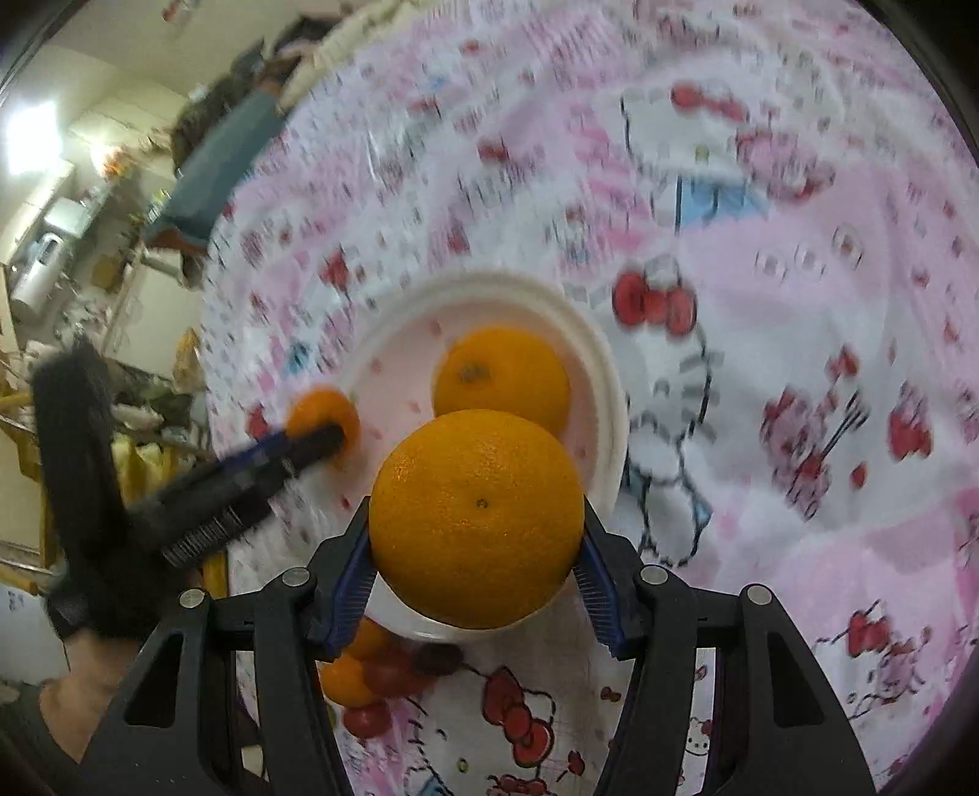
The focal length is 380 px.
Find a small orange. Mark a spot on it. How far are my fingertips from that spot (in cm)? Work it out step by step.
Where the fingertips would meet: pixel (477, 512), depth: about 12.9 cm
Small orange: pixel (501, 368), depth: about 14.9 cm
Ahead = object depth - fingertip depth = 14.9 - 12.9 = 2.0 cm
Right of the fingertips: about 0.9 cm
Down from the fingertips: about -5.2 cm
Total distance = sqrt(ahead^2 + right^2 + down^2) = sqrt(2.0^2 + 0.9^2 + (-5.2)^2) = 5.6 cm
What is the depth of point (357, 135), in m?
0.374
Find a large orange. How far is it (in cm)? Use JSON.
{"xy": [477, 504], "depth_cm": 8.7}
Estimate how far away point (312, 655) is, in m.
0.057
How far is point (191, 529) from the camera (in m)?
0.099
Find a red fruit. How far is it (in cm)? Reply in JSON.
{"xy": [368, 722], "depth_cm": 16.8}
